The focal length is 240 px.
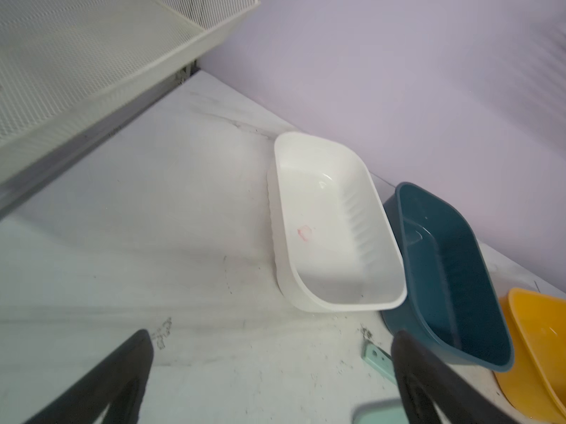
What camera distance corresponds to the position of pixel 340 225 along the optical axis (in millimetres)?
388

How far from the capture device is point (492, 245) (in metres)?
0.56

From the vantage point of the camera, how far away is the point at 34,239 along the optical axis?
0.22m

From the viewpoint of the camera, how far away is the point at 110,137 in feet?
1.00

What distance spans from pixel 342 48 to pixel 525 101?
290 millimetres

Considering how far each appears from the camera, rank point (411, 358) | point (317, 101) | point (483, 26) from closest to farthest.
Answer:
point (411, 358) → point (483, 26) → point (317, 101)

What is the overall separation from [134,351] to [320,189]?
36.1 centimetres

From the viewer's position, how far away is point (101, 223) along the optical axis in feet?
0.81

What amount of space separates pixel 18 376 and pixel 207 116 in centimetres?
35.3

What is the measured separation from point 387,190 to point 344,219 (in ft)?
0.52

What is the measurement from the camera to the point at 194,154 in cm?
34.2

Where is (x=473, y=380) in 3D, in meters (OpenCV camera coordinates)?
(0.264, 0.220, 0.343)

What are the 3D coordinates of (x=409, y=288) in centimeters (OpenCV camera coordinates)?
(14.7, 8.4, 28.4)

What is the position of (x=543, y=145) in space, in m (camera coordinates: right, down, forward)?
(0.431, -0.103, 0.409)

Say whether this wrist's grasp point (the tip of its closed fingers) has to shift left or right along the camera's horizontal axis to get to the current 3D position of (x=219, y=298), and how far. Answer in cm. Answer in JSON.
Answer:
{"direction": "left", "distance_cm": 6.6}

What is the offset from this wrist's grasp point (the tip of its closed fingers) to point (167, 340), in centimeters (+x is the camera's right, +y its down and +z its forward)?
(-10.5, 6.4, 12.5)

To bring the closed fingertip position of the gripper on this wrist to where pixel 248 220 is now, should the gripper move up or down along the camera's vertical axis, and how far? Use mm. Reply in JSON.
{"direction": "up", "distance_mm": 39}

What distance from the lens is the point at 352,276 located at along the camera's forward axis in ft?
1.13

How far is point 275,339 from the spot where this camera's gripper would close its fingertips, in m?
0.18

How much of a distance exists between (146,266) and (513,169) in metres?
0.61

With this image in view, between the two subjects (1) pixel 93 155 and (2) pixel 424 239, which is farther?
(2) pixel 424 239

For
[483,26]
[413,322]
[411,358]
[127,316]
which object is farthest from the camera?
[483,26]

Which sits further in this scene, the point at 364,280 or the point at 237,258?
the point at 364,280

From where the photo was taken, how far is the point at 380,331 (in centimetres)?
32.0

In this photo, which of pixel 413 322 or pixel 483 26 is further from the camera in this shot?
pixel 483 26

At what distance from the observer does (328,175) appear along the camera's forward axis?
432 mm

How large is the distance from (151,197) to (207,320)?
0.498 ft
